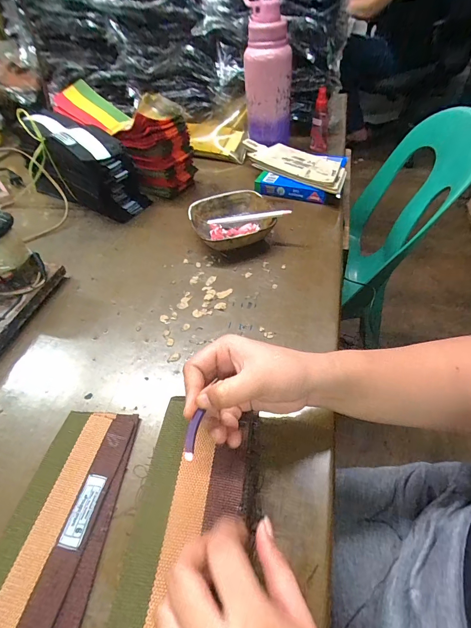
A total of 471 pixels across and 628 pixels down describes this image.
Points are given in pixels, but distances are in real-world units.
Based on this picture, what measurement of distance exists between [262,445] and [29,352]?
31.7cm

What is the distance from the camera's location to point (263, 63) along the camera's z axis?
0.58 m

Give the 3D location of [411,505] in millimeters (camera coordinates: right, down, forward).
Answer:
(192, 208, 354)

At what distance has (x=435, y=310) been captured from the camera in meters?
1.34

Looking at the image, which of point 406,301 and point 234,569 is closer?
point 234,569

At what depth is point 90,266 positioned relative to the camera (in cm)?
52.3

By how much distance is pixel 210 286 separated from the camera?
0.47 m

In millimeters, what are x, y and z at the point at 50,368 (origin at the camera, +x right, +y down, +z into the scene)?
(-226, 66, 403)

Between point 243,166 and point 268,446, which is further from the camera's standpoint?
point 243,166

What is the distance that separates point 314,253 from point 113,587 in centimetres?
44.9

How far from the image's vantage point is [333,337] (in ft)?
1.30

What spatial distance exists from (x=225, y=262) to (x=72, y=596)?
40.6 centimetres

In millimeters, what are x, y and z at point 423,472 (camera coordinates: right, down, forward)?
(228, 192, 394)

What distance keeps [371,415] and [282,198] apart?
1.465 feet

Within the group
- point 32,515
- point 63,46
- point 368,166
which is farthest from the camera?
point 368,166

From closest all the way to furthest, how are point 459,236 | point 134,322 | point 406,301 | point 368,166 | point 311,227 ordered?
point 134,322 < point 311,227 < point 406,301 < point 459,236 < point 368,166

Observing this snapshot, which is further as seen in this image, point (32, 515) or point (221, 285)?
point (221, 285)

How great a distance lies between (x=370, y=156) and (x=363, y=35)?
87.8 centimetres

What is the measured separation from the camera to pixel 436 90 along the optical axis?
206.1cm

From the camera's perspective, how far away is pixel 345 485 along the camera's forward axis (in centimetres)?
40.6

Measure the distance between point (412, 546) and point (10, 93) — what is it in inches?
49.18

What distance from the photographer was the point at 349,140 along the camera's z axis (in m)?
2.30

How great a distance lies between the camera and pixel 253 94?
0.62 m
